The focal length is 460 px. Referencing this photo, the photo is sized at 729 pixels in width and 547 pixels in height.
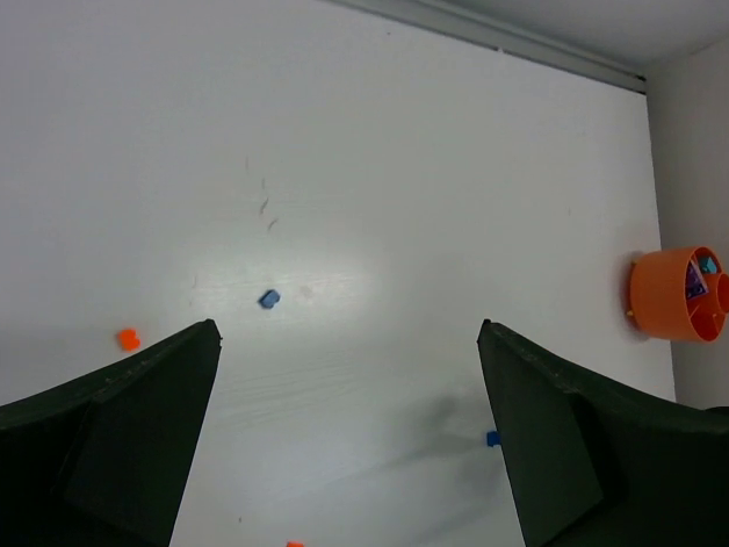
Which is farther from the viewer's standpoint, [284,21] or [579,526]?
[284,21]

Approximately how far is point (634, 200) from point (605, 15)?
0.978 feet

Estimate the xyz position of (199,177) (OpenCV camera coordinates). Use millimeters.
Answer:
(-141, -82, 387)

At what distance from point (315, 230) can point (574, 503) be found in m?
0.380

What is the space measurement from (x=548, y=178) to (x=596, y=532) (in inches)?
25.14

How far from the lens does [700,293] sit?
2.184ft

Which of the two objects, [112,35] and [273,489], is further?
[273,489]

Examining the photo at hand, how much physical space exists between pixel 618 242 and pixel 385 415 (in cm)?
51.5

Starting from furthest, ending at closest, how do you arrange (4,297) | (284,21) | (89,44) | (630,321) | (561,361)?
(630,321) → (284,21) → (89,44) → (4,297) → (561,361)

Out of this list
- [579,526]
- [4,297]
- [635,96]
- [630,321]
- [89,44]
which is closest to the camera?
[579,526]

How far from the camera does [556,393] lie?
88mm

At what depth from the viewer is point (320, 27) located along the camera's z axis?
0.462 metres

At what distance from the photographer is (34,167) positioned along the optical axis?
12.81 inches

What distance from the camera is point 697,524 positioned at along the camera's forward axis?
0.056m

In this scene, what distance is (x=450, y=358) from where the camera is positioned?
0.527 m

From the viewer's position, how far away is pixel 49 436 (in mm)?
71

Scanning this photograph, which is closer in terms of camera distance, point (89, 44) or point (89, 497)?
point (89, 497)

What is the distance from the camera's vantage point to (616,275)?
73.1 centimetres

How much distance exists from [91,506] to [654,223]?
0.933 meters

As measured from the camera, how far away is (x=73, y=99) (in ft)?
1.118

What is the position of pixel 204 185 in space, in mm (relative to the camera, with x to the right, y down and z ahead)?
(-137, -75, 389)

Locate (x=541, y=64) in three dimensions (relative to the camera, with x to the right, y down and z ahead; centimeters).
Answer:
(26.4, -31.2, 67.2)

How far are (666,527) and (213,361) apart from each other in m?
0.124
